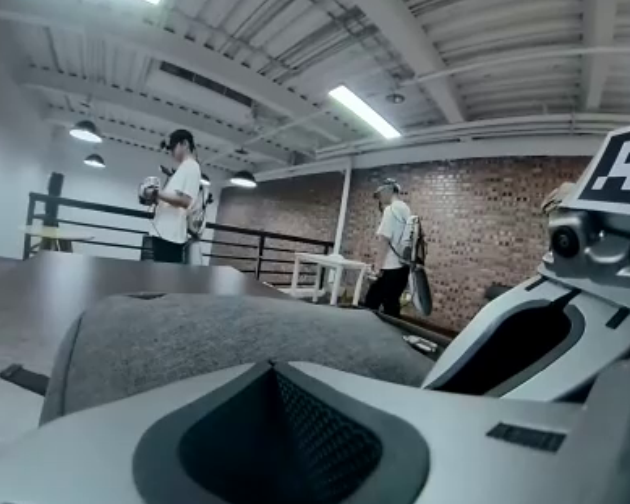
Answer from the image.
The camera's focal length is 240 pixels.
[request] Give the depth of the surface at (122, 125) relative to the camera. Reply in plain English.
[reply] Along the camera's viewing axis, the surface at (122, 125) is 422.1 centimeters out.
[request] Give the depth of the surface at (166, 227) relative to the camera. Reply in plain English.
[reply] Along the camera's viewing axis, the surface at (166, 227) is 159.4 centimeters out.
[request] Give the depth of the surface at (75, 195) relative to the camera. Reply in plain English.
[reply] Along the camera's viewing axis, the surface at (75, 195) is 384.2 centimeters out.
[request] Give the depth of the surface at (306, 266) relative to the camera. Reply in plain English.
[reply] Along the camera's viewing axis, the surface at (306, 266) is 511.7 centimeters out.
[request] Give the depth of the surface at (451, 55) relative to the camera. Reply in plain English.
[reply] Along the camera's viewing axis, the surface at (451, 55) is 215.9 centimeters out.
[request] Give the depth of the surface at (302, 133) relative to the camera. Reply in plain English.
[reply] Along the camera's viewing axis, the surface at (302, 133) is 465.6 centimeters out.
